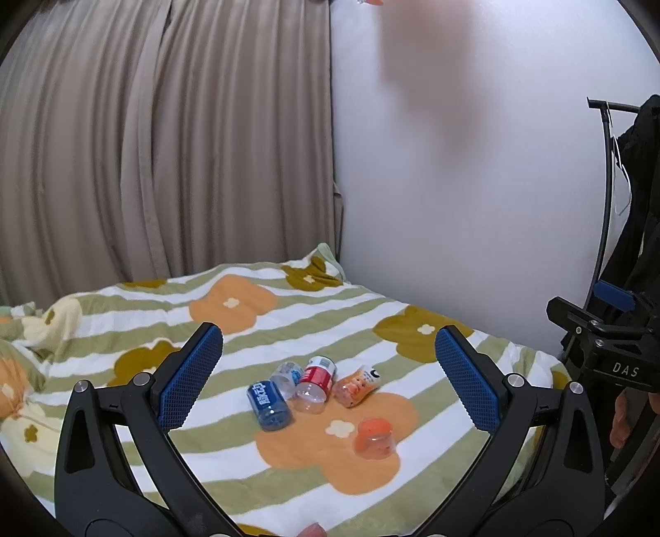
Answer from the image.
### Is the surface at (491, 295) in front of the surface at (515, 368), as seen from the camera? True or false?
false

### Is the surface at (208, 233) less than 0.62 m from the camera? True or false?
false

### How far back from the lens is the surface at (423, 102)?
~0.801 m

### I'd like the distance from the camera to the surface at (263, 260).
~1.178 m

